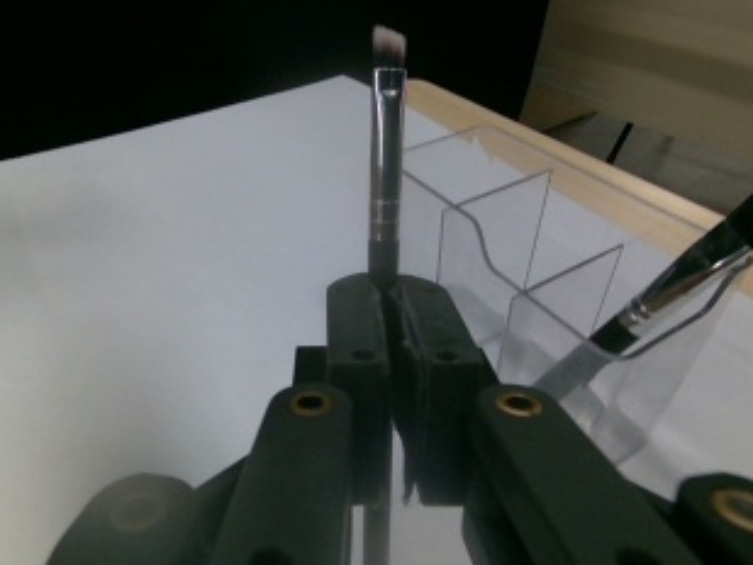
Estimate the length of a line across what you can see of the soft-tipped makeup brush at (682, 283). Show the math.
Actual span ≈ 1.2 cm
Opposite edges: (669, 265), (692, 296)
Apparent span = √((692 - 669)² + (296 - 265)²) = 39 px
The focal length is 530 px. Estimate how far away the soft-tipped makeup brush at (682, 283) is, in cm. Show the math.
Distance from the camera = focal length · actual span / apparent span = 530 · 1.2 / 39 = 16.3 cm
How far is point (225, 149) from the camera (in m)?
0.475
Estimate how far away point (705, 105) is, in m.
1.251
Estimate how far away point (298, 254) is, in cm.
34.9
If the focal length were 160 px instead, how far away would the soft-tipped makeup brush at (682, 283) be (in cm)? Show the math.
Distance from the camera = focal length · actual span / apparent span = 160 · 1.2 / 39 = 4.9 cm
